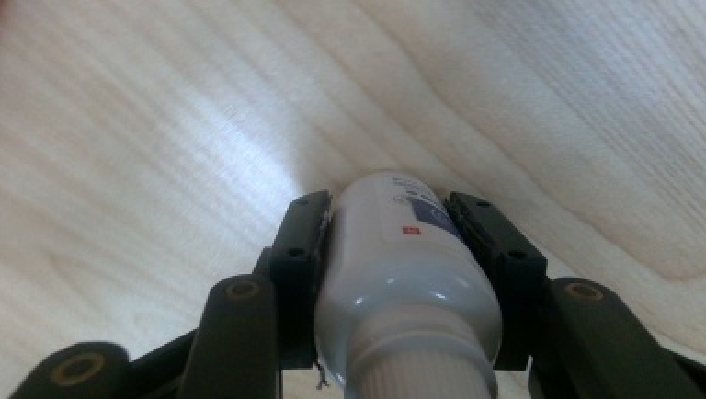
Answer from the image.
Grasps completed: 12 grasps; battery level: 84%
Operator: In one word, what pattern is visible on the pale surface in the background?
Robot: Woodgrain
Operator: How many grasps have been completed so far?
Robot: 12 grasps
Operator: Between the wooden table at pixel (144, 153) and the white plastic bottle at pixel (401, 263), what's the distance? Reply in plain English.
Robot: The real-world distance between the wooden table at pixel (144, 153) and the white plastic bottle at pixel (401, 263) is approximately 0.08 meters.
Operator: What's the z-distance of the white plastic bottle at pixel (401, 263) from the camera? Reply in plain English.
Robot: From the viewpoint of this photo, the white plastic bottle at pixel (401, 263) is 0.07 meters away.
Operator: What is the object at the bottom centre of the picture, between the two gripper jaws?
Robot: A white plastic bottle
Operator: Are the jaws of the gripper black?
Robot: Yes, they are black.
